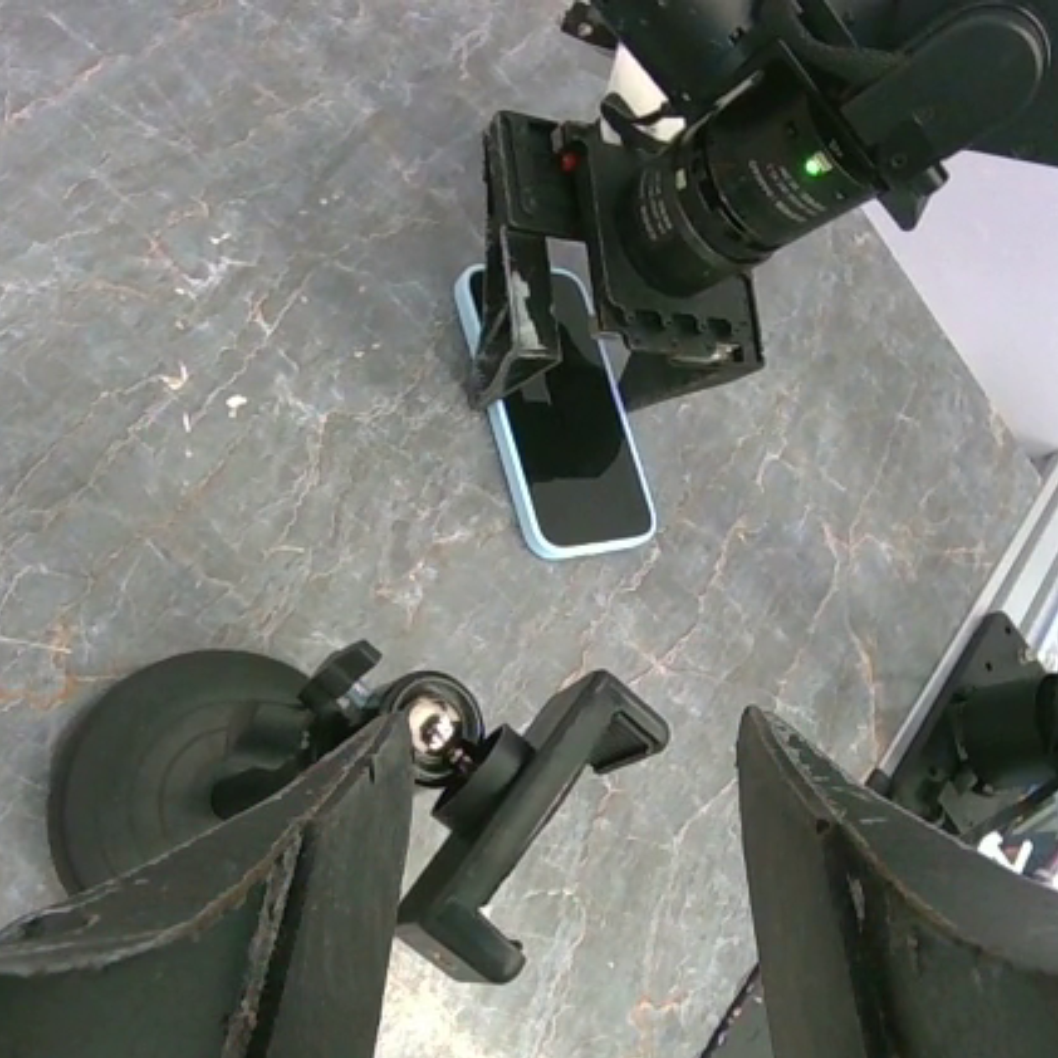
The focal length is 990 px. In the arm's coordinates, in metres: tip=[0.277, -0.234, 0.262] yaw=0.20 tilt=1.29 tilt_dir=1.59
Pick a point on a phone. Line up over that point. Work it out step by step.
Phone: at (574, 471)
Spot straight below the gripper: (210, 871)
Offset right in the image ≈ 0.145 m
Offset up in the image ≈ 0.196 m
Image right, in the arm's axes = (cos(yaw), sin(yaw)) = (cos(0.20), sin(0.20)) = (0.980, 0.199)
Image up, in the arm's axes = (-sin(yaw), cos(yaw)) = (-0.199, 0.980)
Move = offset right · image right + offset up · image up = 0.145 · (0.980, 0.199) + 0.196 · (-0.199, 0.980) = (0.103, 0.221) m
Target = tip + move = (0.277, -0.234) + (0.103, 0.221) = (0.380, -0.013) m
Distance to move = √(0.103² + 0.221²) = 0.244 m
Lined up already (within 0.02 m)? 0.244 ≥ 0.02, so no
